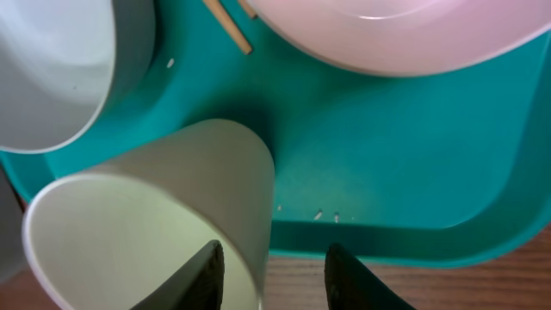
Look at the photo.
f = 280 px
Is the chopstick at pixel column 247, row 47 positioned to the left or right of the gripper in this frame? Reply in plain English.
To reach the chopstick at pixel column 247, row 47, the hand has to go left.
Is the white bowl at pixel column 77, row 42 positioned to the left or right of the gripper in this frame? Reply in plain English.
To reach the white bowl at pixel column 77, row 42, the hand has to go left.
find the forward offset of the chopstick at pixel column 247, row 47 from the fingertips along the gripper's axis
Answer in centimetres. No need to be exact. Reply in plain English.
Along the gripper's pointing direction, the chopstick at pixel column 247, row 47 lies ahead of the fingertips by 7cm.
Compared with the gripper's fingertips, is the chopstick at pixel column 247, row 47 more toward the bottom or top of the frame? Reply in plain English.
The chopstick at pixel column 247, row 47 is closer to the top edge than the gripper's fingertips.
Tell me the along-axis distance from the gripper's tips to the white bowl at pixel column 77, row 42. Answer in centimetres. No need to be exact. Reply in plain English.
Counting only the direction the gripper points, the white bowl at pixel column 77, row 42 is ahead of the jaw tips by 9cm.
